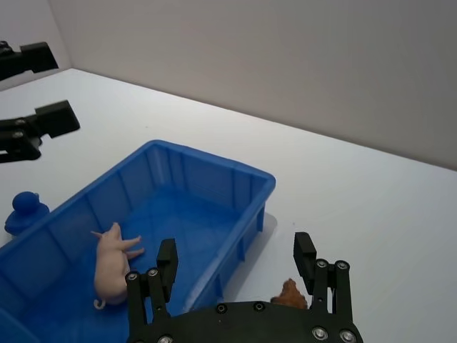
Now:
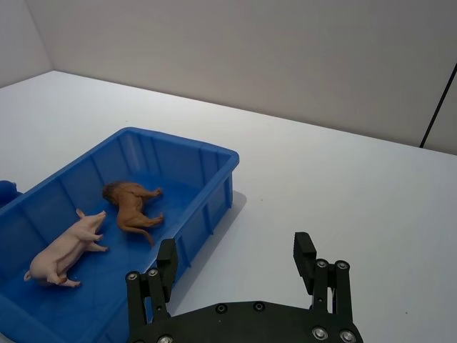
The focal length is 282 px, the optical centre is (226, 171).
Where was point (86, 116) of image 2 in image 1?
[106, 120]
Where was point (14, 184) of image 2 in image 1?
[37, 195]
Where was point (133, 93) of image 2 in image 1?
[153, 97]
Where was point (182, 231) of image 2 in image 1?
[221, 266]
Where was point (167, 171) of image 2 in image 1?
[194, 187]
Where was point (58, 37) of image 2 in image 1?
[79, 36]
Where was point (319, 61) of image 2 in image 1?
[355, 76]
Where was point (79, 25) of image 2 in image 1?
[101, 25]
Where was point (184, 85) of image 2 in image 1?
[207, 91]
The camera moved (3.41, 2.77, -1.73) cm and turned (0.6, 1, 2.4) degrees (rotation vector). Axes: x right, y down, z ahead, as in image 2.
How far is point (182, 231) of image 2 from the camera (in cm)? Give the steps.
In image 1: (221, 266)
Lens distortion: small
With the camera's turn undone = (221, 266) rotated by (-0.6, -1, -2.4) degrees = (220, 270)
Shift in y = 270 - 231 = 39 px
Pixels from centre = 270 - 171 = 99 px
Depth = (focal length * move down - pixels from centre * move ahead) / shift = (282 * 2.77 - 99 * (-1.73)) / 39 = (781.14 - (-171.27)) / 39 = 952.41 / 39 = 24.4 cm
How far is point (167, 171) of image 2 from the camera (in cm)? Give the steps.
In image 1: (194, 187)
Lens distortion: small
With the camera's turn undone = (194, 187) rotated by (-0.6, -1, -2.4) degrees = (190, 191)
Shift in x = 190 - 167 = 23 px
Pixels from centre = 190 - 226 = -36 px
Depth = (focal length * move right - pixels from centre * move ahead) / shift = (282 * 3.41 - (-36) * (-1.73)) / 23 = (961.62 - 62.28) / 23 = 899.34 / 23 = 39.1 cm
